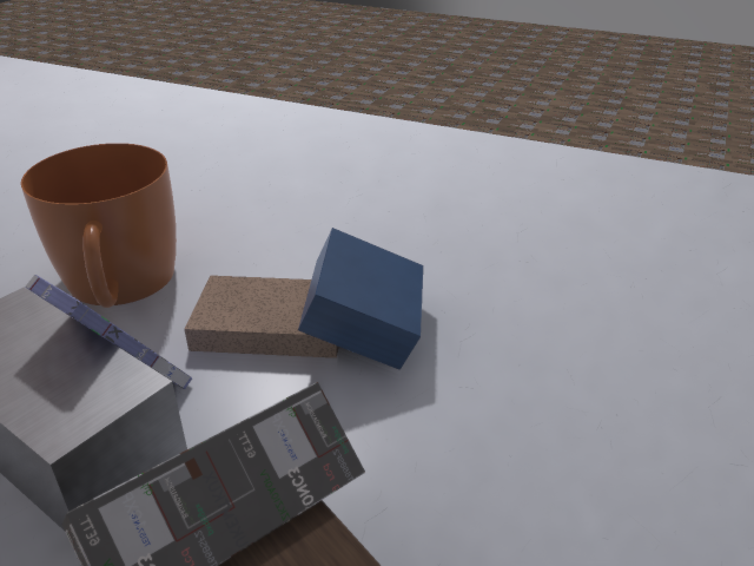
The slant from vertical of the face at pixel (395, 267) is 66°.
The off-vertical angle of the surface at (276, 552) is 90°.
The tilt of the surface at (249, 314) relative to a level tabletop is 0°.
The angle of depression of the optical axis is 35°.
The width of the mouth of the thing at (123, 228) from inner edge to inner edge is 0.096 m.
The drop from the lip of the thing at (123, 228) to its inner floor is 0.083 m.
